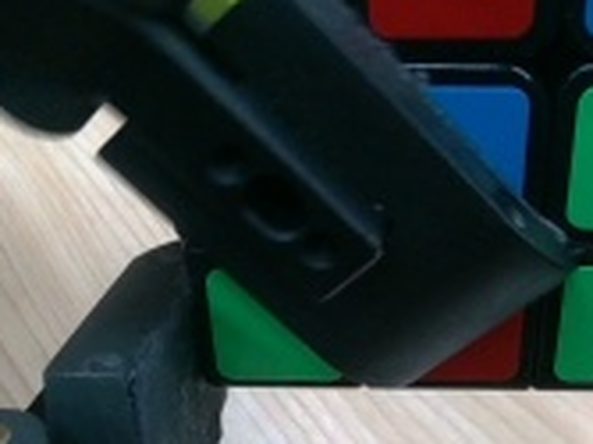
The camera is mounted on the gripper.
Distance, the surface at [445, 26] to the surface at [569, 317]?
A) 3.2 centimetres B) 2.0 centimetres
A) 3.2 centimetres
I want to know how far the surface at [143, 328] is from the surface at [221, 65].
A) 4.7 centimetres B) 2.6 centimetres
B) 2.6 centimetres
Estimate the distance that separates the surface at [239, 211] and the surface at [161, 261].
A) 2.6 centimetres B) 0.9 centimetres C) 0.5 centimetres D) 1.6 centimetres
A) 2.6 centimetres
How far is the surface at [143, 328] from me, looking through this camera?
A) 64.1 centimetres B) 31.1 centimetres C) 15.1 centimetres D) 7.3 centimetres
D) 7.3 centimetres
